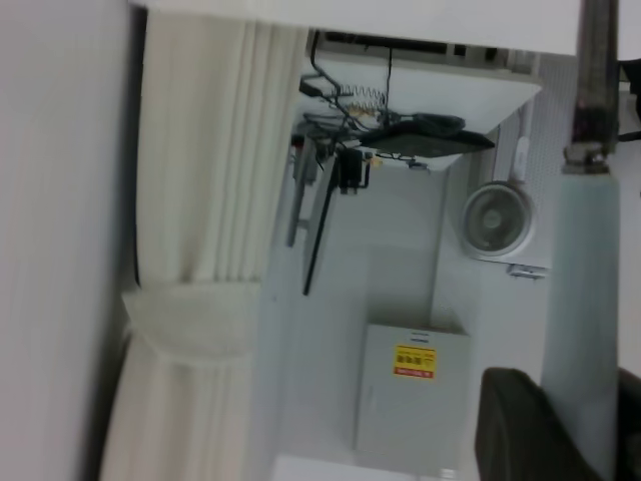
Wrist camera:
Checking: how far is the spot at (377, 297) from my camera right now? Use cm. It's roughly 354.7 cm from the lens.
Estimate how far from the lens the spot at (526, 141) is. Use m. Estimated at 2.576 m.
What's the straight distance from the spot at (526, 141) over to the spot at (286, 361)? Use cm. 187.3 cm
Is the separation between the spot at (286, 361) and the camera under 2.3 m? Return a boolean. false
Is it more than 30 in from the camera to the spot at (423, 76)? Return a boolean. true
